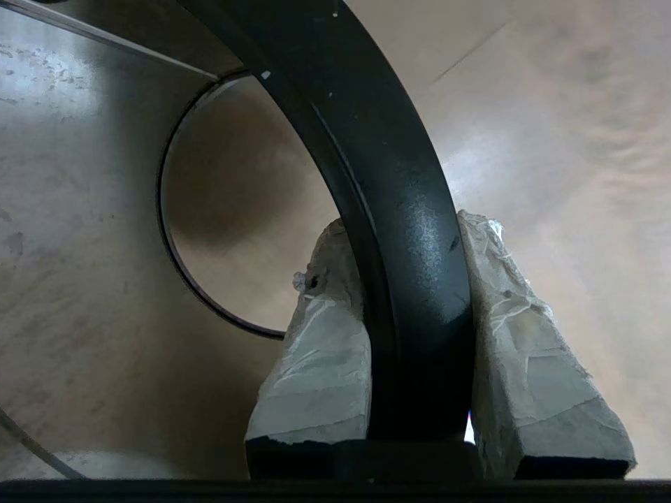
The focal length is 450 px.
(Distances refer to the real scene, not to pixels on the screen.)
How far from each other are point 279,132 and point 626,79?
46.8 centimetres

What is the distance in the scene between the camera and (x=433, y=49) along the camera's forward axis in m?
0.547

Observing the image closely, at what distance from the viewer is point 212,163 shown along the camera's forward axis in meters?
0.511

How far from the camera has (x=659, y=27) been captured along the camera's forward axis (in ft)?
1.890

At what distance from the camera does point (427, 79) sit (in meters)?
0.546

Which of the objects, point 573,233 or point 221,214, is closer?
point 221,214

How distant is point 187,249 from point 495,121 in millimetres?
404

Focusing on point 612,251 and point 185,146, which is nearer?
point 185,146

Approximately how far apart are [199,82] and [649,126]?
0.587 m

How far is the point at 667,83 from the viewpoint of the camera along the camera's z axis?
1.923ft

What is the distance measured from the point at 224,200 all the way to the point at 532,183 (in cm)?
39.0

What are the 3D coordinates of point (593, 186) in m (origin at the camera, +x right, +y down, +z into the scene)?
(0.351, -0.089, 0.590)

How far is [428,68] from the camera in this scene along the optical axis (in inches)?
21.42

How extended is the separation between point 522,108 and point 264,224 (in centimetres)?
35.8

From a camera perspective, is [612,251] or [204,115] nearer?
[204,115]

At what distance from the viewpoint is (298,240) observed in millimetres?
532

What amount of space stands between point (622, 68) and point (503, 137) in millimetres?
195

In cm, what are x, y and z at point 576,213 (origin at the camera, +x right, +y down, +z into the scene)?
(33.1, -5.2, 59.7)

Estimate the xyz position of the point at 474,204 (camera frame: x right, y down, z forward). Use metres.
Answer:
(0.182, -0.061, 0.579)

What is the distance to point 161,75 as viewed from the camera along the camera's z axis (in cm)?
48.1

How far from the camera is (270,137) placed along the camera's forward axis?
519 mm
